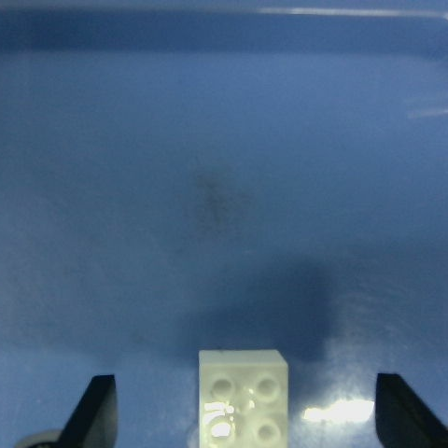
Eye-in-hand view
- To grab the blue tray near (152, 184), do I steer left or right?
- Left for the blue tray near (152, 184).
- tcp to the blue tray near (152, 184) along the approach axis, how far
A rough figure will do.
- 1 inch along the approach axis.
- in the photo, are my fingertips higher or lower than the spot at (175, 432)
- The fingertips are higher in the photo.
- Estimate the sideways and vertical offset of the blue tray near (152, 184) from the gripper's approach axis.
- The gripper should go 3.8 cm left and 7.2 cm up.
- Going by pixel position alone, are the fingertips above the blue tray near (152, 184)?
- No.
